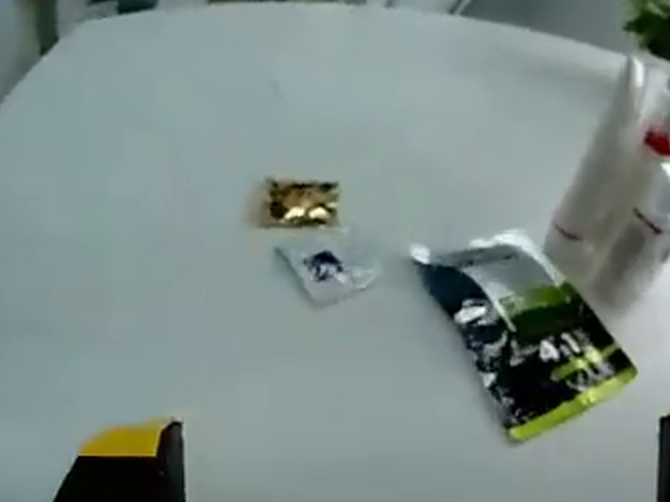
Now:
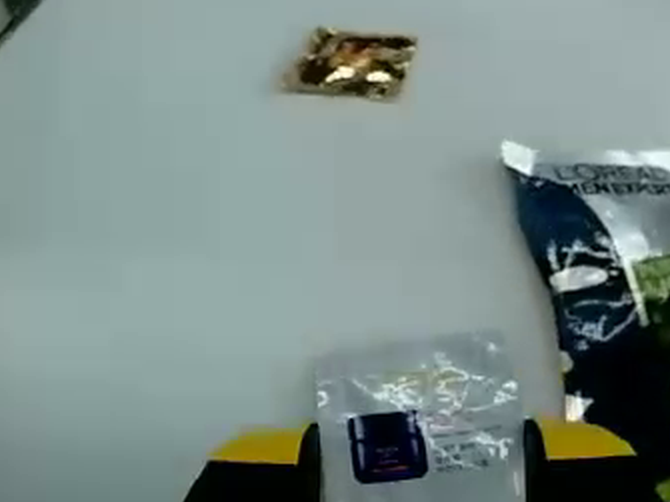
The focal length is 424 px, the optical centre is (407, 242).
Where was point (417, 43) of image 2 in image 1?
[338, 184]
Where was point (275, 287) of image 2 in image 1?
[300, 346]
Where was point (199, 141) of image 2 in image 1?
[210, 263]
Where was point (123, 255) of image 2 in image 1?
[181, 342]
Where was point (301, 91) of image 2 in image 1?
[268, 225]
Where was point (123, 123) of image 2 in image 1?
[137, 250]
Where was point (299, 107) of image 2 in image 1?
[274, 237]
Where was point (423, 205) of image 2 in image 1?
[371, 289]
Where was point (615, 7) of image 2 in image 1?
[464, 130]
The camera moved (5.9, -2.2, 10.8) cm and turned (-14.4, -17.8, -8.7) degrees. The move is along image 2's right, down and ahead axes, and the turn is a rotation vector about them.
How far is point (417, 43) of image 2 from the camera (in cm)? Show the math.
Same point in image 1: (338, 184)
Lens distortion: too large to triangulate
Estimated depth ≈ 23.1 cm
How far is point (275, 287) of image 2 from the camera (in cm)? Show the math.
Same point in image 1: (300, 346)
Lens distortion: small
With the camera's turn undone = (300, 346) rotated by (14.4, 17.8, 8.7) degrees = (429, 229)
Disparity in x = 429 − 275 = 154 px
Pixels from centre = 429 − 407 = 22 px
Depth = (focal length × move right − pixels from centre × move ahead) ÷ disparity = (424 × 5.9 − 22 × 10.8) ÷ 154 = (2501.6 − 237.6) ÷ 154 = 2264 ÷ 154 = 14.7 cm
